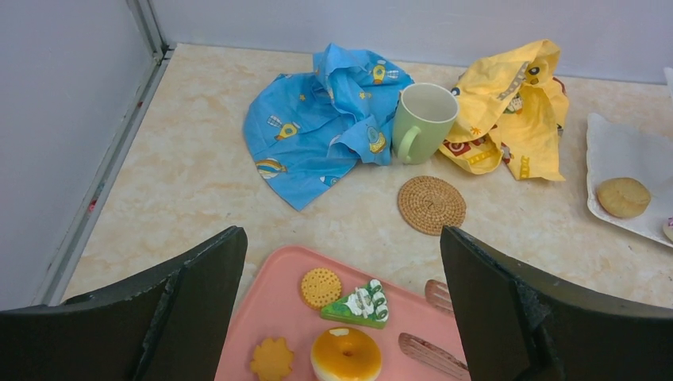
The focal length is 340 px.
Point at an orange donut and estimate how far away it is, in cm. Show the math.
Position in the image: (347, 359)
Endpoints: (311, 354), (381, 354)
Size in the image = 381 - 311 = 70 px
Physical size: about 6.7 cm
Depth = focal length * physical size / size in the image = 340 * 6.7 / 70 = 32.5 cm
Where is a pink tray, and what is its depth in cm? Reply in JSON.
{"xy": [260, 321], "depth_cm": 37.4}
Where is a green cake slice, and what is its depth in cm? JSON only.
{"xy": [360, 309], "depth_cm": 35.8}
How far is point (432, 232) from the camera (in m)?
0.462
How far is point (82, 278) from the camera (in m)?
0.386
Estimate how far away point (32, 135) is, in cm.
40.2
